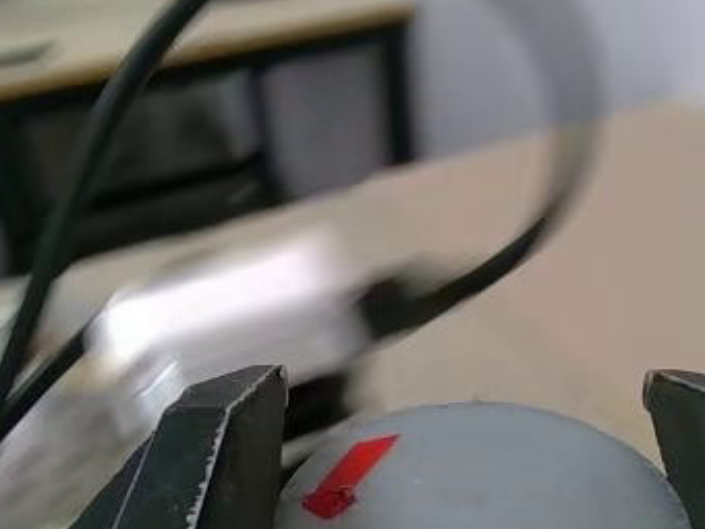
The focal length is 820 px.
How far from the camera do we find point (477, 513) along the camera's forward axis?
90 millimetres

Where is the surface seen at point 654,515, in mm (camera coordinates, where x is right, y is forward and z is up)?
(33, 87, -28)

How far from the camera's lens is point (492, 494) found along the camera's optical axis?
9.3 centimetres

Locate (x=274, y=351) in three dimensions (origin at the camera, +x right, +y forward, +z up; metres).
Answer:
(-0.014, 0.151, -0.016)

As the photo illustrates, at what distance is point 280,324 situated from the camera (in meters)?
0.15

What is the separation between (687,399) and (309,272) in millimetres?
77

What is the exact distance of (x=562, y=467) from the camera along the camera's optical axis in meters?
0.10

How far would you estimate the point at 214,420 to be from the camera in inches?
2.96

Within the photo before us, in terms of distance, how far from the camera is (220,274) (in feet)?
0.50

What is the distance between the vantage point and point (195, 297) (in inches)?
5.93

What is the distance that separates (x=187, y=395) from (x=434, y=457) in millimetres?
33

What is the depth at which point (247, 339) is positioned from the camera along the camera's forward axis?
15.0 centimetres

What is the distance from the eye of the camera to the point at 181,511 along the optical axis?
6.5 centimetres

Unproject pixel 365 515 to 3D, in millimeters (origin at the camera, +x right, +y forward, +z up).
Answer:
(2, 92, -29)
